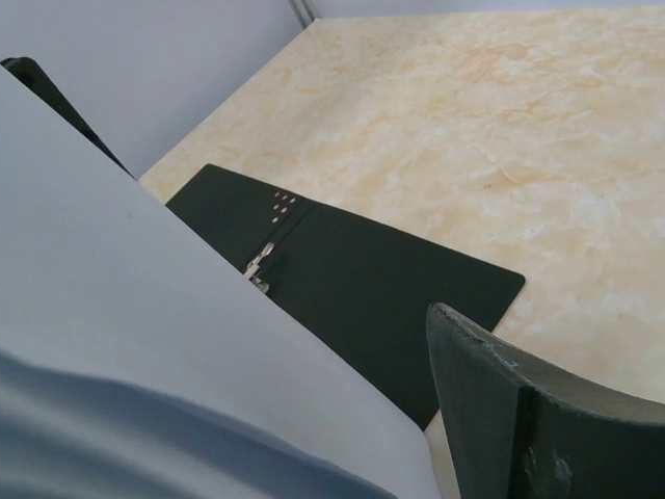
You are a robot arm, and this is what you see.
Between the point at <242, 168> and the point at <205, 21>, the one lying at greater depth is the point at <205, 21>.
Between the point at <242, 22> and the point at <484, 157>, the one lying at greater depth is the point at <242, 22>.
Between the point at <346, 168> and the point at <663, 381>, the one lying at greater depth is the point at <346, 168>.
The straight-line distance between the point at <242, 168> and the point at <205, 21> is 13.2 inches.
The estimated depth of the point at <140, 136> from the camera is 29.7 inches.
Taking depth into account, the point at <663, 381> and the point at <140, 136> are 30.2 inches apart.
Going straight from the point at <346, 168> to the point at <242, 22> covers 18.7 inches.
